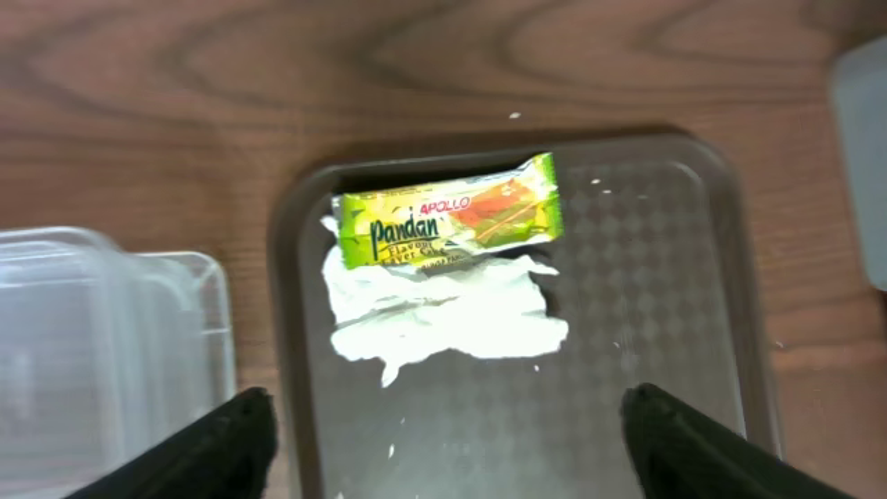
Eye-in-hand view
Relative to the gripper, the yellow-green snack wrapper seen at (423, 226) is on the left.
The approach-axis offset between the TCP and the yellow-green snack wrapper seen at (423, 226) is 18.0 cm.
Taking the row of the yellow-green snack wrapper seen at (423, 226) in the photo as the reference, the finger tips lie below it.
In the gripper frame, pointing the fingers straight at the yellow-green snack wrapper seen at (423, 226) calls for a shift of 1.3 cm left and 3.4 cm down.
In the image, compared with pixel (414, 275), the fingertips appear lower.
